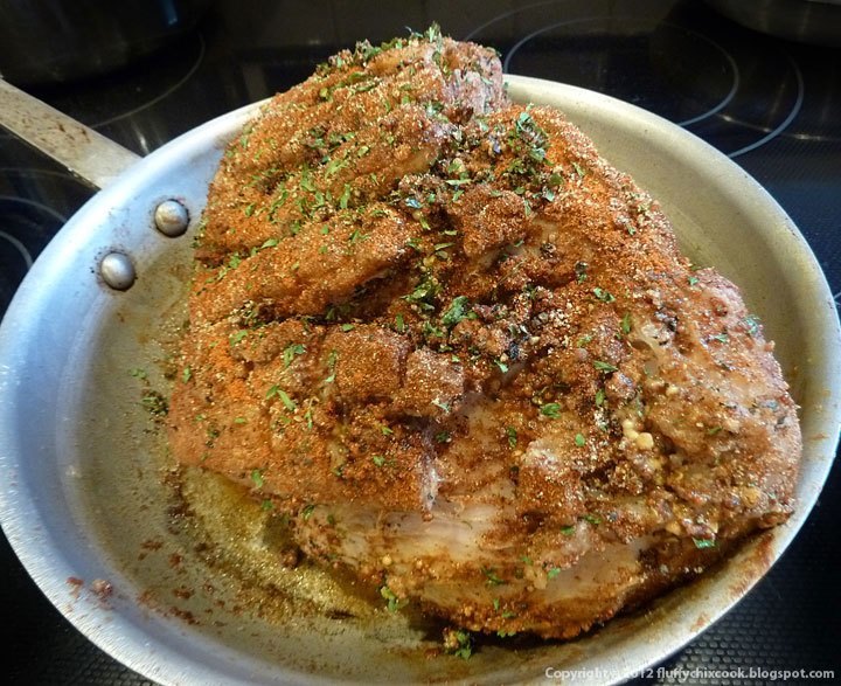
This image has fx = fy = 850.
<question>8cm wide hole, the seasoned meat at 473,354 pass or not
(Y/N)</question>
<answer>N</answer>
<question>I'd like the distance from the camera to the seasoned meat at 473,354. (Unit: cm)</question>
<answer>28</answer>
